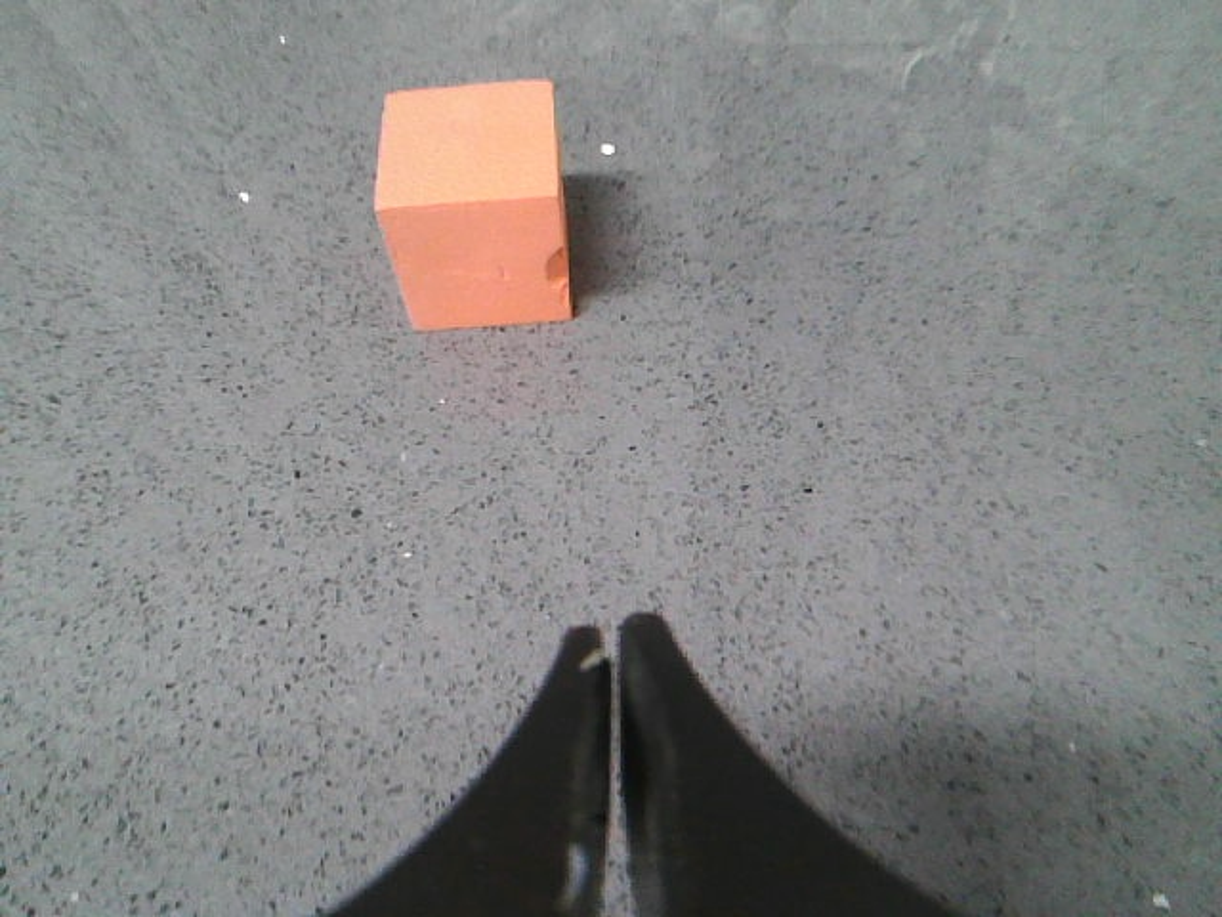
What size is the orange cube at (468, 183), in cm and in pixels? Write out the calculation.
Real size ~ 8.4 cm
Endpoints: (461, 86), (480, 326)
Size in the image = sqrt((480 - 461)**2 + (326 - 86)**2) = 241 px
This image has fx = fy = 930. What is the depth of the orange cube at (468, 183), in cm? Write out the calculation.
Distance from the camera = focal length * real size / size in the image = 930 * 8.4 / 241 = 32.4 cm
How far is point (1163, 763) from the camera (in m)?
0.256
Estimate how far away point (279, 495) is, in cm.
31.6
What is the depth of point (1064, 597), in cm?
28.4
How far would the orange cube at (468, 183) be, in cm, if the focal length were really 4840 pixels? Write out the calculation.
Distance from the camera = focal length * real size / size in the image = 4840 * 8.4 / 241 = 168.7 cm
